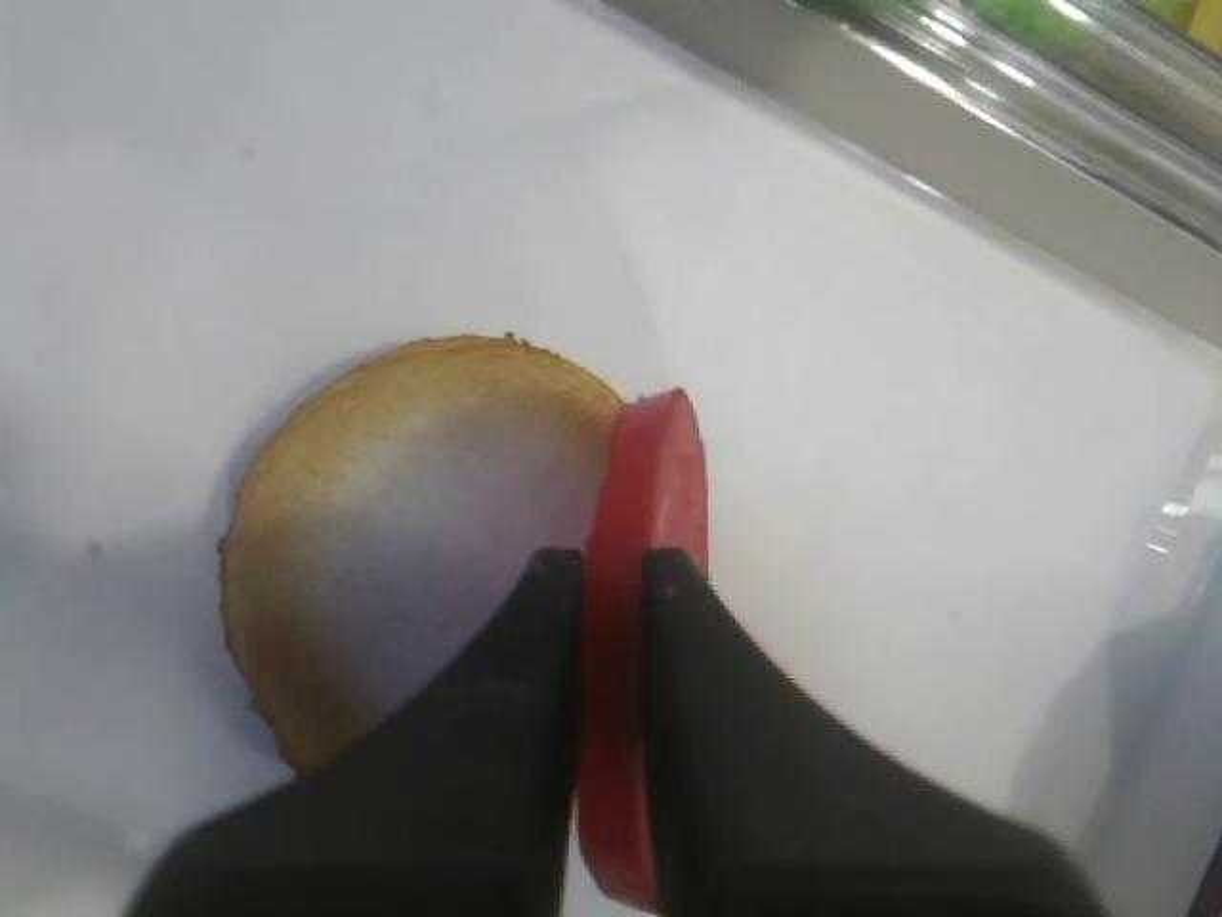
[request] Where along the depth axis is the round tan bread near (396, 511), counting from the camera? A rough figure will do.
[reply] approx. 182 mm
